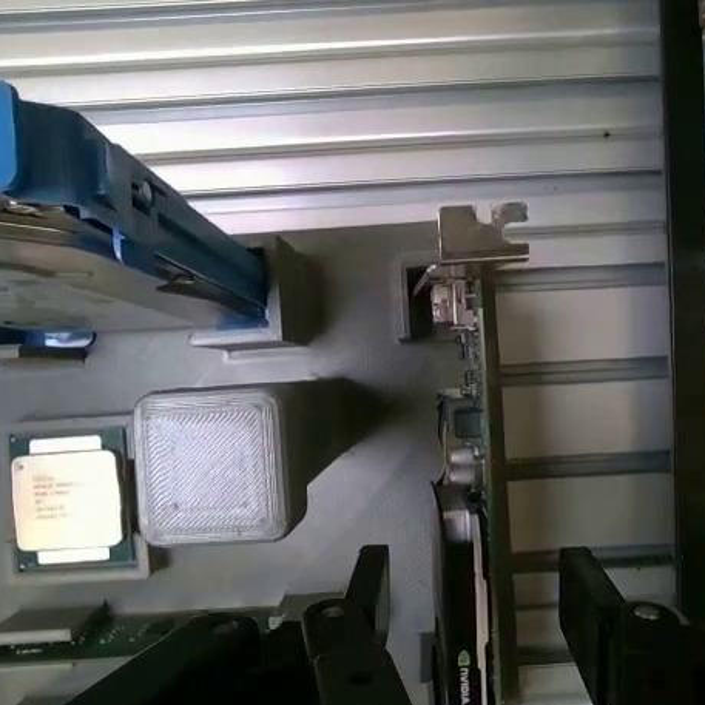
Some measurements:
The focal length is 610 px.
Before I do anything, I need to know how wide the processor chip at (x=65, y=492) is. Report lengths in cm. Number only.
4.1
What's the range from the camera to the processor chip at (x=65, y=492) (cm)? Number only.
23.3
